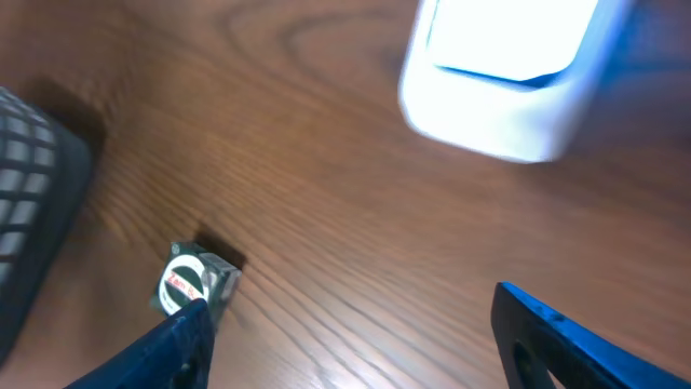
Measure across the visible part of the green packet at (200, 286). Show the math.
Physical span ~ 6.4 cm
Edge pixels: (163, 272), (230, 298)
Span in pixels = sqrt((230 - 163)**2 + (298 - 272)**2) = 72 px
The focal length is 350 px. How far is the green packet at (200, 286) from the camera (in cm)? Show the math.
Distance = focal length * physical span / span in pixels = 350 * 6.4 / 72 = 31.1 cm
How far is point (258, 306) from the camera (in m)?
0.29
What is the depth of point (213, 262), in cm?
29.6
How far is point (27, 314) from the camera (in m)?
0.41
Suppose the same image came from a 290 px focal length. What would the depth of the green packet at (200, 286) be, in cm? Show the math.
Distance = focal length * physical span / span in pixels = 290 * 6.4 / 72 = 25.8 cm
